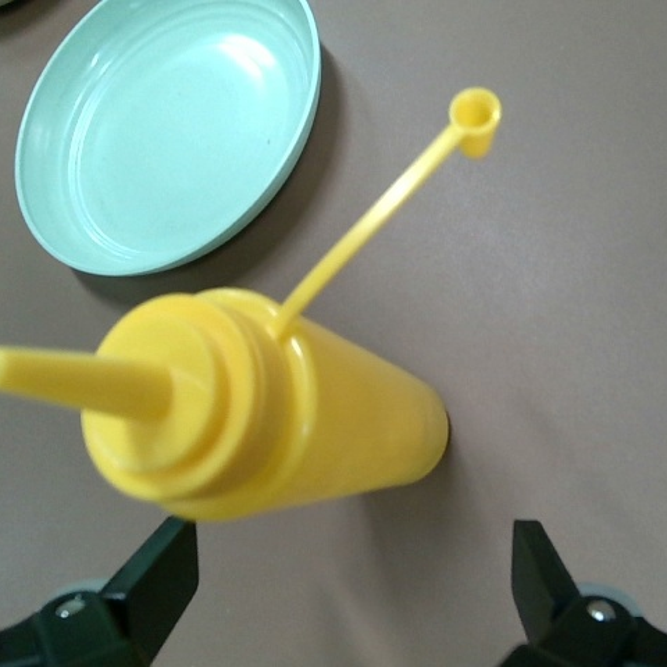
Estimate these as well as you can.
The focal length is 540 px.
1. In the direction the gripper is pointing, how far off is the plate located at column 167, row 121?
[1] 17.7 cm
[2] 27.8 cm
[1]
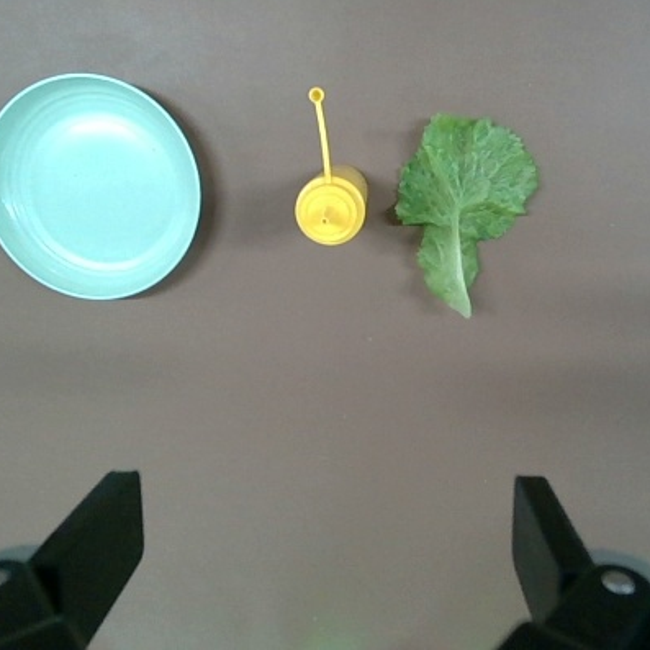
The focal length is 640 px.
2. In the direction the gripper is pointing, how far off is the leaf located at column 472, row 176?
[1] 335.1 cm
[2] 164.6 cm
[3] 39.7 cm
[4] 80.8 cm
[3]
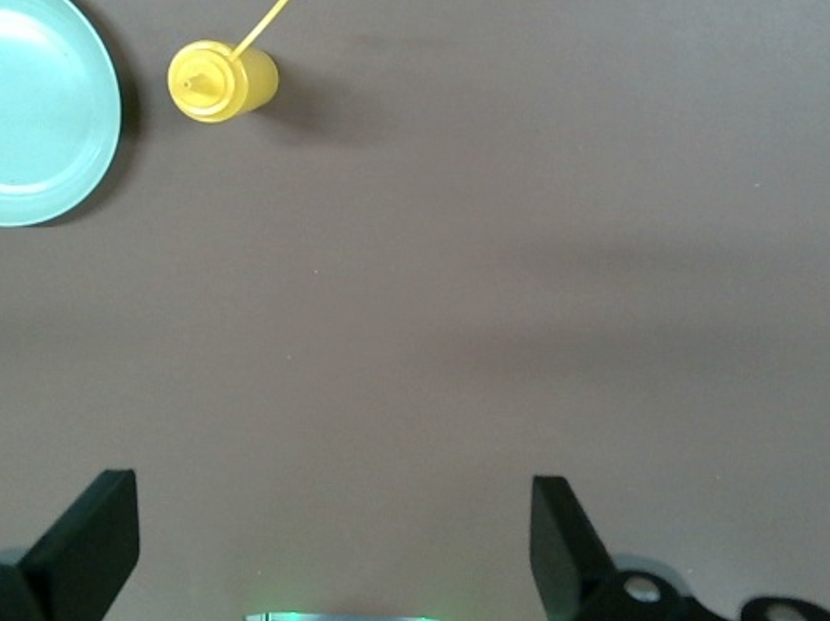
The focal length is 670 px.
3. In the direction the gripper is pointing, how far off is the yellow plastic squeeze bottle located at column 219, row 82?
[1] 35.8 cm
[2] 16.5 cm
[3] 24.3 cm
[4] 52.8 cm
[3]
